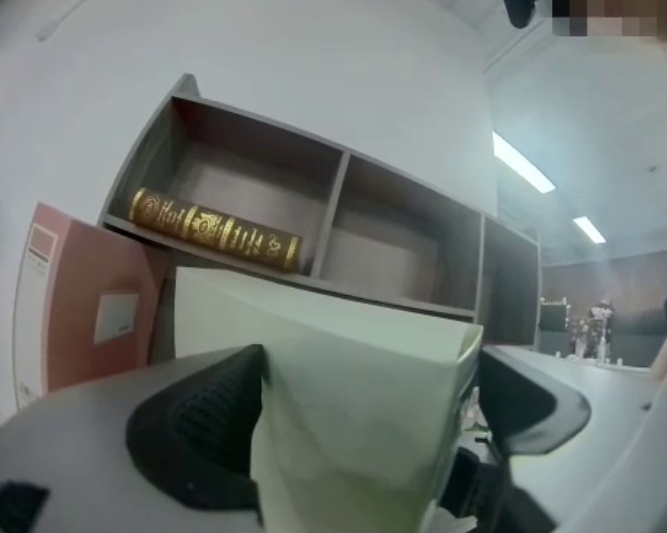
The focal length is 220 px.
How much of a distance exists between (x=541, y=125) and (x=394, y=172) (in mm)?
2330

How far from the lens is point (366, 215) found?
462 millimetres

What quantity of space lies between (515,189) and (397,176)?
3.050 metres

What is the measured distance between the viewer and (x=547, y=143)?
4.500ft

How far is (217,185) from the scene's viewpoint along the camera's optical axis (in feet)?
1.287

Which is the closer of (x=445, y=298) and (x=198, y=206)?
(x=198, y=206)

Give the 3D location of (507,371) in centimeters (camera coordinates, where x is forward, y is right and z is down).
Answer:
(5.7, 5.7, 3.7)

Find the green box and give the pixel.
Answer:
(339,381)

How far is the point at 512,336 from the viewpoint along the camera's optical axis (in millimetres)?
468

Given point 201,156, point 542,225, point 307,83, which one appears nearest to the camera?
point 201,156

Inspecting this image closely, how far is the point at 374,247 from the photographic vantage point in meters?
0.461

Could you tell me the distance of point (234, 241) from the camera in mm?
248

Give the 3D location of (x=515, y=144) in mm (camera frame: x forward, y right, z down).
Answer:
(1589, 1857, -1259)

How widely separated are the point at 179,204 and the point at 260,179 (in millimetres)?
206

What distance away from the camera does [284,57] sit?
44.7 centimetres

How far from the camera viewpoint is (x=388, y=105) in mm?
510

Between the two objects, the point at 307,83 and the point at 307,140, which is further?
the point at 307,83

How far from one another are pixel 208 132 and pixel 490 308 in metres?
0.801
